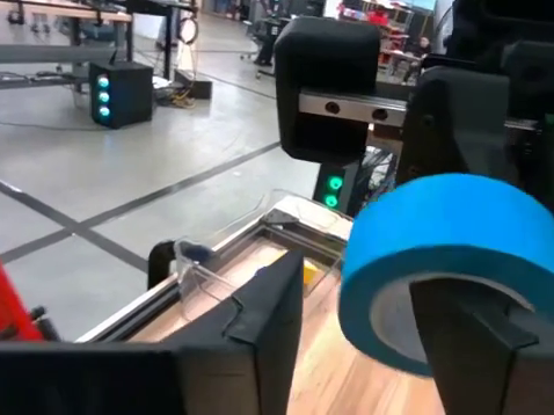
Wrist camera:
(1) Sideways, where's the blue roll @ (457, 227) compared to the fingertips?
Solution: right by 1.8 cm
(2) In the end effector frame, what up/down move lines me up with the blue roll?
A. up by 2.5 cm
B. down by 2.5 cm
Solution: A.
